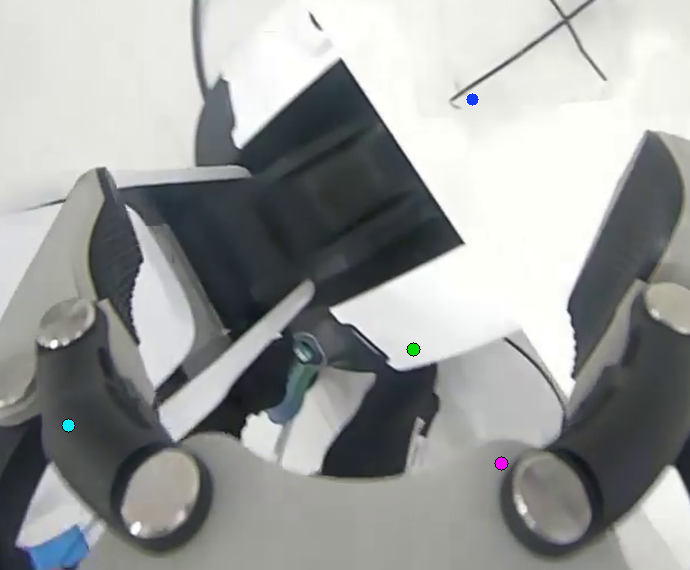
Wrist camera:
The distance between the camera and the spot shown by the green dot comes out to 83.9 centimeters.
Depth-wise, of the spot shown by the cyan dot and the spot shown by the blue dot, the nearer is the spot shown by the cyan dot.
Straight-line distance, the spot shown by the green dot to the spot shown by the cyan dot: 77.8 centimeters.
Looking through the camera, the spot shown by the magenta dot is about 6.8 centimeters away.
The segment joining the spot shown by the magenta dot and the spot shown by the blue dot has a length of 24.0 centimeters.
